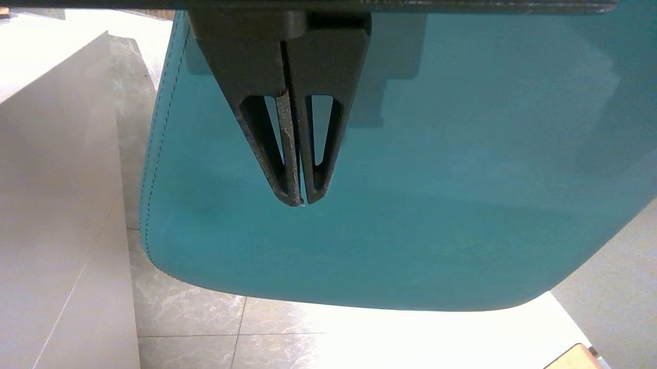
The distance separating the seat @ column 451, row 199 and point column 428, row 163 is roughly 40 mm.
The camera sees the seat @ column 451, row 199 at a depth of 234 mm.
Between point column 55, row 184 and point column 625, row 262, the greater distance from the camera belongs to point column 625, row 262.
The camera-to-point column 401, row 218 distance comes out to 237 mm.
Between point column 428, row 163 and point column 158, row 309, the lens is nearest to point column 428, row 163.
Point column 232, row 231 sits 219 mm from the camera.
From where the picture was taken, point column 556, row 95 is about 197 mm away.
